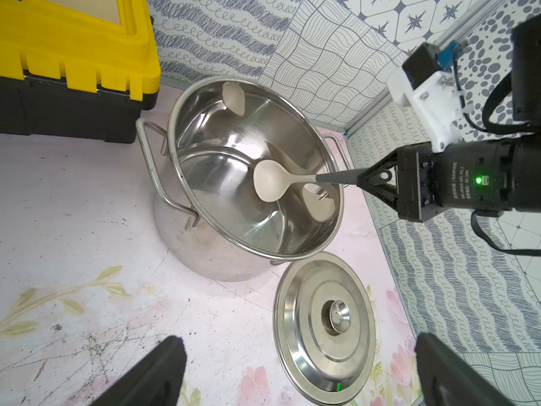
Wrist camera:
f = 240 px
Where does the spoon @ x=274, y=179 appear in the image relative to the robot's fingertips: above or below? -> above
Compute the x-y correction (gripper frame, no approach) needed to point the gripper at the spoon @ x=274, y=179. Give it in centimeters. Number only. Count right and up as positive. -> -4.8, -7.0
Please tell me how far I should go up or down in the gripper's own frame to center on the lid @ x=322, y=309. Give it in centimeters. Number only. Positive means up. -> -29.2
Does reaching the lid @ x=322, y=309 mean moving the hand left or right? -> right
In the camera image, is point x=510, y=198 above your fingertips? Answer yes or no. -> yes
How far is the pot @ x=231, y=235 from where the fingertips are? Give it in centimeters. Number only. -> 17.5
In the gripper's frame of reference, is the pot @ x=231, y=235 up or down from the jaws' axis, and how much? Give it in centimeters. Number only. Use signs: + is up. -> -4.7
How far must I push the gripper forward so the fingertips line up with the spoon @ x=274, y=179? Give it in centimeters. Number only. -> 37.5
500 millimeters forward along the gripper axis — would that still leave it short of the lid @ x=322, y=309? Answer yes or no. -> no
